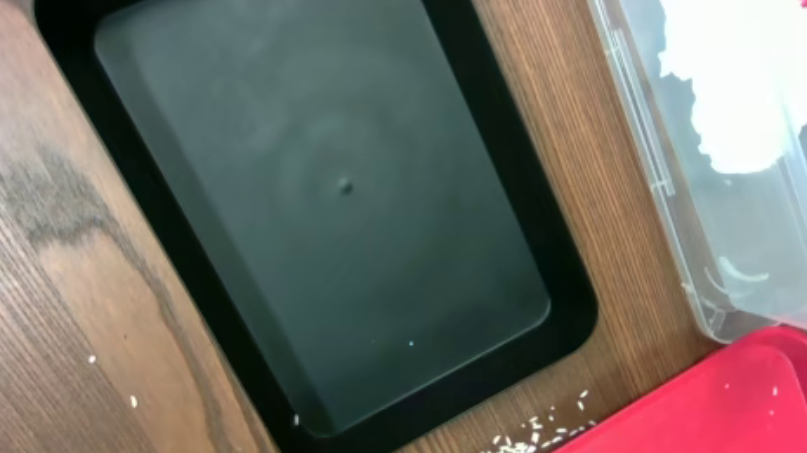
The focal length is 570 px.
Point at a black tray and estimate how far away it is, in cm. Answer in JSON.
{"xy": [306, 115], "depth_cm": 30.3}
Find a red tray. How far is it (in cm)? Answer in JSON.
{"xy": [745, 420], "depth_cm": 38.7}
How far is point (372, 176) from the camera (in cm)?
31.4
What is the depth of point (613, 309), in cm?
35.8
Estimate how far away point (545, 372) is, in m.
0.353
